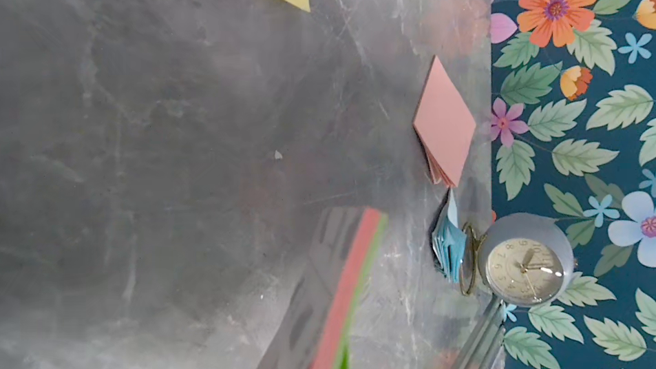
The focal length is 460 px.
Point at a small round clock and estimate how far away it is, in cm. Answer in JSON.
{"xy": [523, 250], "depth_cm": 45.7}
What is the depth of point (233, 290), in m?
0.189
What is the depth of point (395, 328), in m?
0.338
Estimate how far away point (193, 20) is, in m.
0.168
